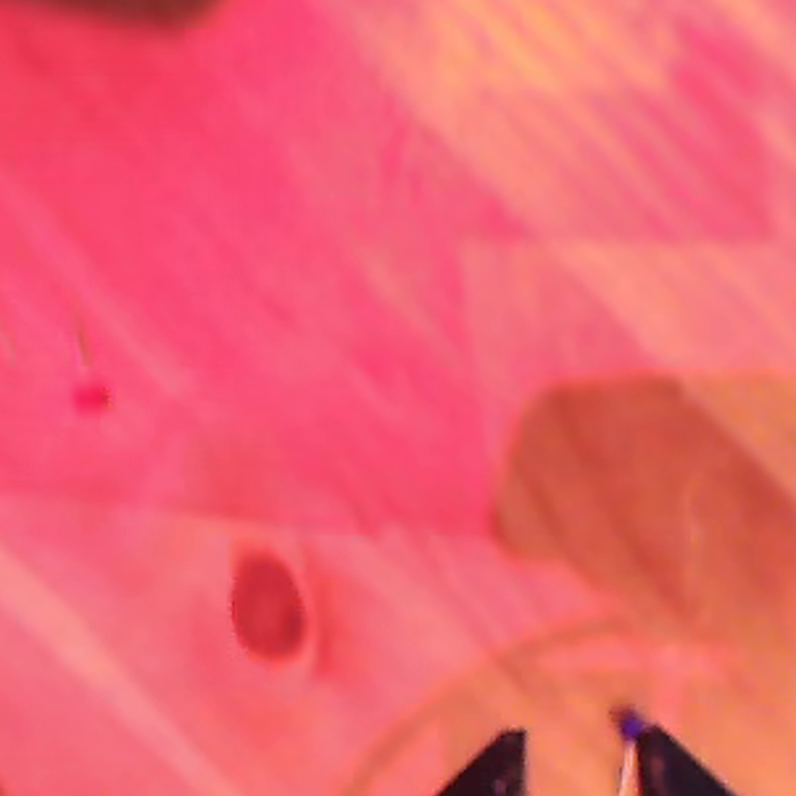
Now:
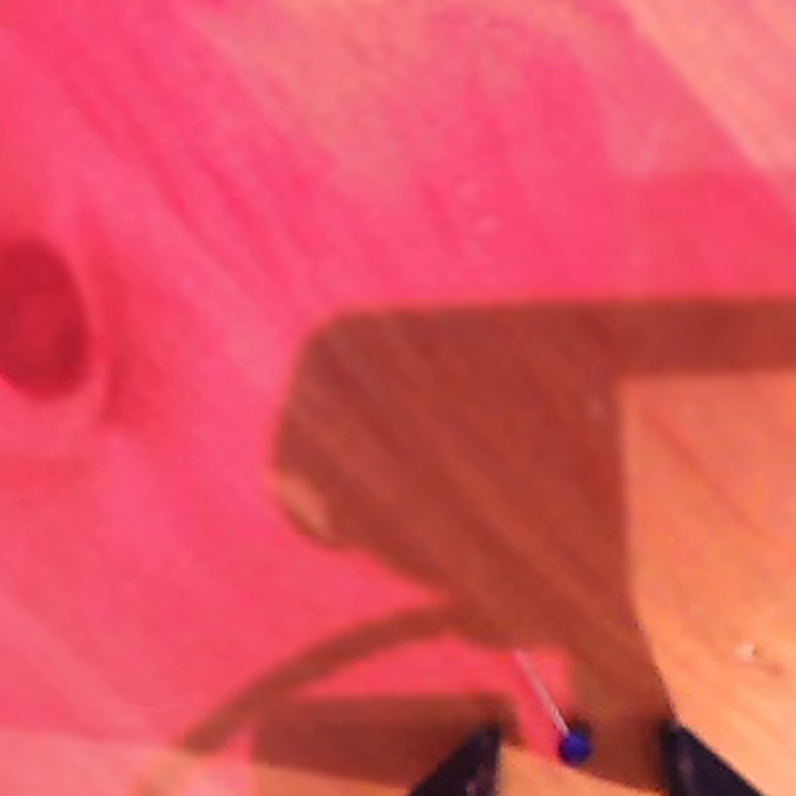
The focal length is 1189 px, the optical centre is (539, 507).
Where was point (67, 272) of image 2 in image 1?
[288, 575]
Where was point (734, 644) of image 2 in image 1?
out of view
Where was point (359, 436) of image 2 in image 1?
[498, 680]
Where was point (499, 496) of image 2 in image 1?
[603, 720]
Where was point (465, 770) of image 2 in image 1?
on the gripper
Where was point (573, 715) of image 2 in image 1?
out of view
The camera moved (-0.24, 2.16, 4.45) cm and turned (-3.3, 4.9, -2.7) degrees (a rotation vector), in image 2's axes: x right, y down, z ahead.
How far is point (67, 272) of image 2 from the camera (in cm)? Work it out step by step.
Same point in image 1: (288, 575)
Lens distortion: small
Corrected for the turn = (288, 575) rotated by (3.3, -4.9, 2.7) degrees = (179, 493)
Disparity in y = 493 − 272 = 221 px
Pixels from centre = 493 − 507 = -14 px
Depth = (focal length × move down − pixels from centre × move ahead) ÷ disparity = (1189 × 2.16 − (-14) × 4.45) ÷ 221 = (2568.24 − (-62.3)) ÷ 221 = 2630.54 ÷ 221 = 11.9 cm
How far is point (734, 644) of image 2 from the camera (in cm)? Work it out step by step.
Same point in image 1: out of view, so can't triangulate
Estimated depth ≈ 13.0 cm
